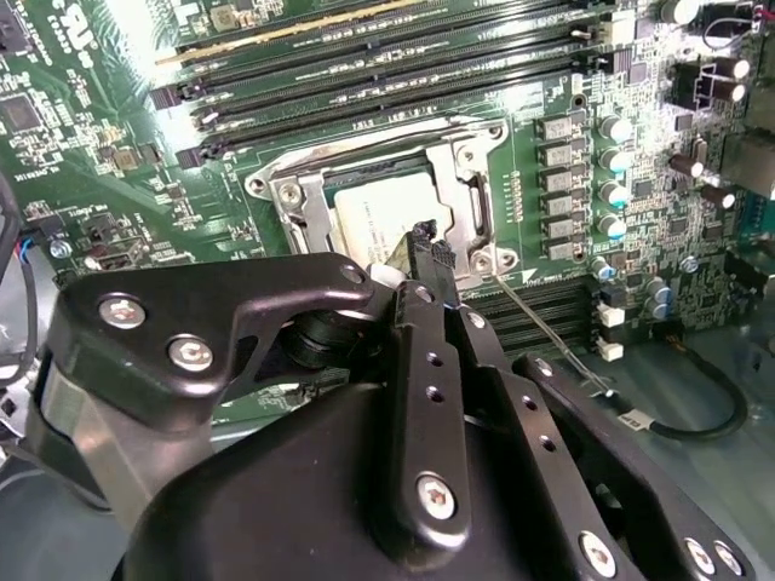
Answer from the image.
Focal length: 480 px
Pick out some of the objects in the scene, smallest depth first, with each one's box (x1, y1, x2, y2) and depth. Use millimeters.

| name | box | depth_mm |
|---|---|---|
| black cable | [0, 257, 38, 389] | 169 |
| green motherboard | [0, 0, 760, 345] | 182 |

